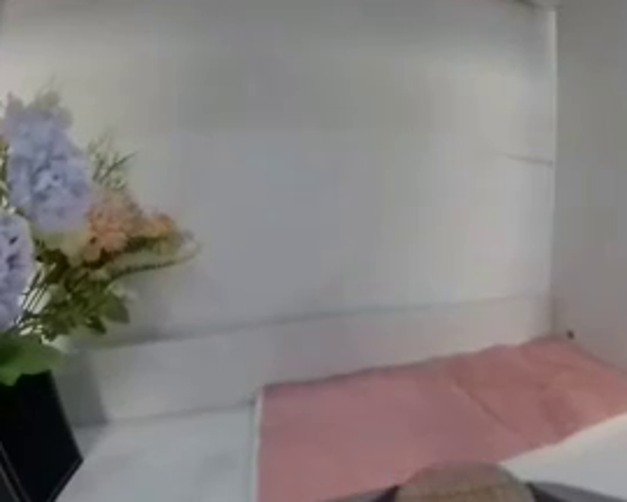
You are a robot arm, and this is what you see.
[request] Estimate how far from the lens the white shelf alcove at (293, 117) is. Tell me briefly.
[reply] 37.5 cm.
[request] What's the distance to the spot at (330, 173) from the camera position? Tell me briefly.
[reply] About 38.3 cm from the camera.
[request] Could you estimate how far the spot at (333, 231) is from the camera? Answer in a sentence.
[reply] Its depth is about 38.5 cm.
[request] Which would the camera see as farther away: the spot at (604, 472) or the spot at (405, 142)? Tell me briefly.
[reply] The spot at (405, 142).
